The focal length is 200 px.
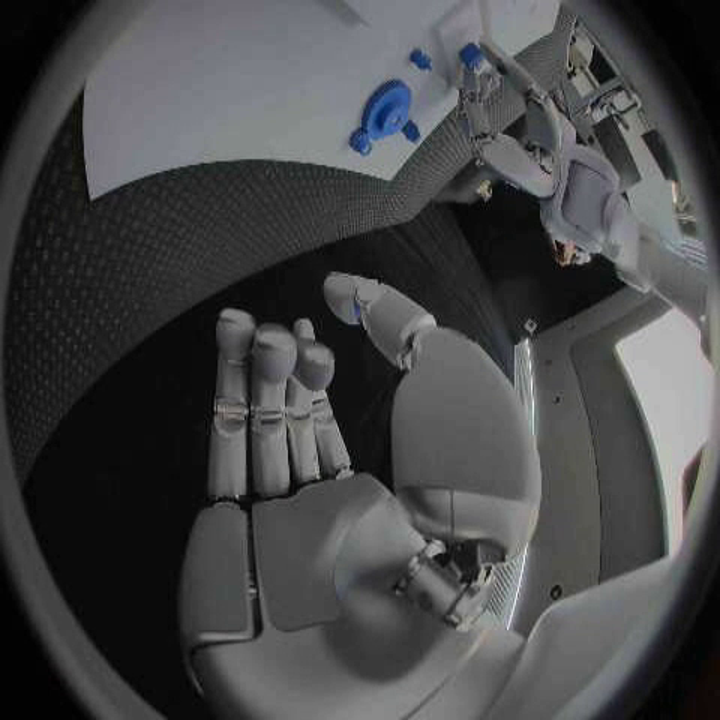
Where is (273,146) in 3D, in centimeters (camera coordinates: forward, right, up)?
(12.3, -6.6, 13.8)

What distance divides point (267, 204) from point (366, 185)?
181 mm

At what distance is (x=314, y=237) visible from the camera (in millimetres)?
324

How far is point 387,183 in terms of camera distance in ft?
1.069

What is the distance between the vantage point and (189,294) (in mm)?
191

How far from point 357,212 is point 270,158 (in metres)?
0.255

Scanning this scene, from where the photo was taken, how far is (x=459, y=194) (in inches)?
44.24

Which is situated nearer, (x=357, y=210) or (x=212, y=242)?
(x=212, y=242)

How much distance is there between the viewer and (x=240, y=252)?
0.214 m

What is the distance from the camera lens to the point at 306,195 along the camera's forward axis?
8.58 inches

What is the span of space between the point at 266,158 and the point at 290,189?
0.209 ft

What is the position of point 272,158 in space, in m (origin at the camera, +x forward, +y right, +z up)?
(0.132, -0.070, 0.137)

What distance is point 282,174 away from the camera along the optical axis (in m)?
0.163

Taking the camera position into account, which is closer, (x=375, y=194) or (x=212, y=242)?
(x=212, y=242)

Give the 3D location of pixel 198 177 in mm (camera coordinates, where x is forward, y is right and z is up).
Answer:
(100, -116, 107)

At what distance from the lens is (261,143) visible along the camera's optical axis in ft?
0.369

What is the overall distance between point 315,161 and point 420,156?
25.3 centimetres

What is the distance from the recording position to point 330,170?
8.07 inches

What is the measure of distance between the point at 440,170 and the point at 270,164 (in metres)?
0.468

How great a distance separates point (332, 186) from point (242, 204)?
13.0 centimetres
